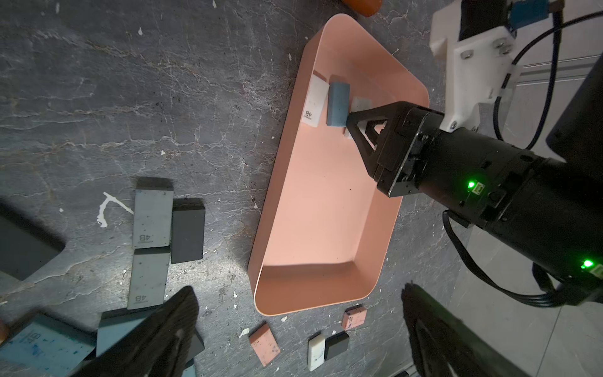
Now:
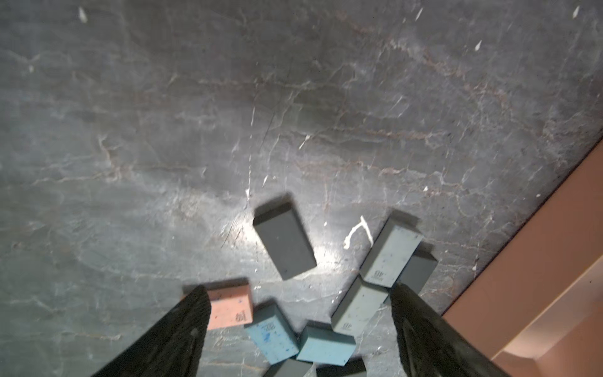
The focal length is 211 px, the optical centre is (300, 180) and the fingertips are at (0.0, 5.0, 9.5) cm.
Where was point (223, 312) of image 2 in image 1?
out of view
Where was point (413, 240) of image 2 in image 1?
[163, 197]
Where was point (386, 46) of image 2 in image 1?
[34, 36]
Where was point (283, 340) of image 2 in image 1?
[62, 344]
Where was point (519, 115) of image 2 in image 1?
[215, 80]
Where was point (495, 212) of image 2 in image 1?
[244, 158]
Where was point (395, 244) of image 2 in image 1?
[145, 206]
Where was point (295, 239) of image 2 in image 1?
[15, 236]
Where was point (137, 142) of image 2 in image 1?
out of view
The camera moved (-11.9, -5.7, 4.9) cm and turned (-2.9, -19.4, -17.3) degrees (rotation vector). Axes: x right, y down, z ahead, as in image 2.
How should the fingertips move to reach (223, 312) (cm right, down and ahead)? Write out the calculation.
Match in image 1: out of view, so can't triangulate
Depth by eye: about 13.8 cm
Right of the camera: about -5.0 cm
Down from the camera: about 8.1 cm
From the fingertips = (right, down, depth) - fingertips = (-5.0, 8.1, 13.8) - (0.0, 5.0, 9.5) = (-5.0, 3.1, 4.3) cm
If I closed now, would that point be between the fingertips? no
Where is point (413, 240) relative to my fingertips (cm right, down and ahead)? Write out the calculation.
Match in image 1: (163, 197)
Lens distortion: small
Without the rotation = (163, 197) rotated by (2.9, 19.4, 17.3) degrees = (250, 159)
Parallax in x = 250 - 413 = -163 px
Pixels from centre = 250 - 300 = -50 px
Depth = (focal length * move right - pixels from centre * move ahead) / parallax = (211 * (-11.9) - (-50) * 4.9) / (-163) = (-2510.9 - (-245)) / (-163) = -2265.9 / (-163) = 13.9 cm
Right of the camera: about 7.5 cm
Down from the camera: about 3.7 cm
From the fingertips = (right, down, depth) - fingertips = (7.5, 3.7, 13.9) - (0.0, 5.0, 9.5) = (7.5, -1.3, 4.4) cm
If I closed now, would that point be between the fingertips? no
